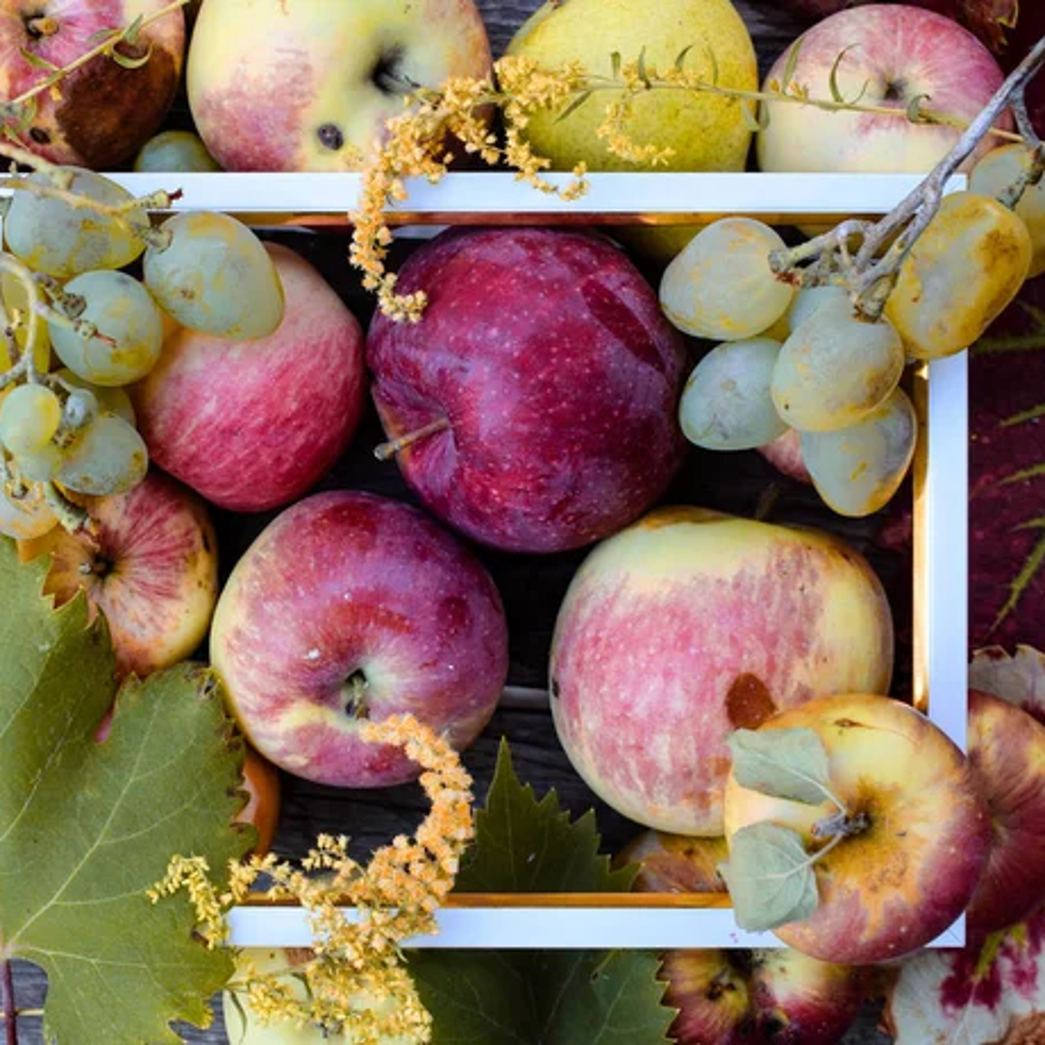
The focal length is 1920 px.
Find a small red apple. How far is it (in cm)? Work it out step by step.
Pixel: (530, 387)
Edge pixels: (460, 230), (598, 539)
Size in pixels = √((598 − 460)² + (539 − 230)²) = 338 px
True size ≈ 7.5 cm
Depth = focal length × true size / size in pixels = 1920 × 7.5 / 338 = 42.6 cm
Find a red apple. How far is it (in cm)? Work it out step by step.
Pixel: (705, 650)
Edge pixels: (564, 746), (850, 550)
Size in pixels = √((850 − 564)² + (746 − 550)²) = 347 px
True size ≈ 7.8 cm
Depth = focal length × true size / size in pixels = 1920 × 7.8 / 347 = 43.2 cm
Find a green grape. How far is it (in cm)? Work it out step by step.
Pixel: (959, 276)
Edge pixels: (909, 355), (1005, 205)
Size in pixels = √((1005 − 909)² + (355 − 205)²) = 178 px
True size ≈ 3.5 cm
Depth = focal length × true size / size in pixels = 1920 × 3.5 / 178 = 37.8 cm
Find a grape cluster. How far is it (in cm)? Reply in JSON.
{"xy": [850, 346], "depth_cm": 36.5}
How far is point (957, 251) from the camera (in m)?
0.38
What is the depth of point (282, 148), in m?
0.43
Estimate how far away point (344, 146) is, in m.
0.43
